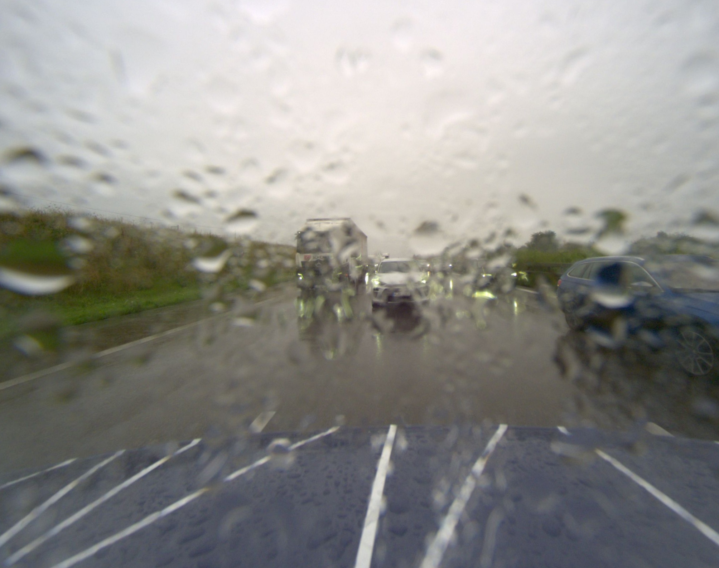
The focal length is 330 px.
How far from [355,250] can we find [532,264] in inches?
410

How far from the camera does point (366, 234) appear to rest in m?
29.5

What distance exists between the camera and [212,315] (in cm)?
1120

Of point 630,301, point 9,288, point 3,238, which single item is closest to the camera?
point 630,301

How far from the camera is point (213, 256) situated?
27439 millimetres

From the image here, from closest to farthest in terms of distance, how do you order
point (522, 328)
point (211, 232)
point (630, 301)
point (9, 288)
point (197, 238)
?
point (630, 301)
point (522, 328)
point (9, 288)
point (197, 238)
point (211, 232)

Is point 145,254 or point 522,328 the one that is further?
point 145,254

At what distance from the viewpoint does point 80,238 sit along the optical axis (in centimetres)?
1694

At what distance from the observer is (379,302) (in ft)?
32.0

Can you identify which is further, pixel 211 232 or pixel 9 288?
pixel 211 232

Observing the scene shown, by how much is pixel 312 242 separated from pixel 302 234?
1199mm

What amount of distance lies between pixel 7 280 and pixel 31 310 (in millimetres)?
1183

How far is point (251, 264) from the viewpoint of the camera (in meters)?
31.7

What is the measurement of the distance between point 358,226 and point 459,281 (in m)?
7.95

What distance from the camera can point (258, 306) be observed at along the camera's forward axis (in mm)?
12926

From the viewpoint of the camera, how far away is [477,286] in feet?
50.6

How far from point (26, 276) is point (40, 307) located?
119 centimetres

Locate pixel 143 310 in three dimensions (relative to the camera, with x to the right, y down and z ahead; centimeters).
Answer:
(-752, 87, 1252)

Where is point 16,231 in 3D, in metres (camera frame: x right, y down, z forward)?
(-14.81, -2.38, 15.84)

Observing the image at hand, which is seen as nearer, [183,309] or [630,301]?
[630,301]

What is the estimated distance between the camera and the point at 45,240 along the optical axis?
15369 millimetres

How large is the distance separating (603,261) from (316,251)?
1217 centimetres

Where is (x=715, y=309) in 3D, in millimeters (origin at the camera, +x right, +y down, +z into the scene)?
(4363, 323, 3560)
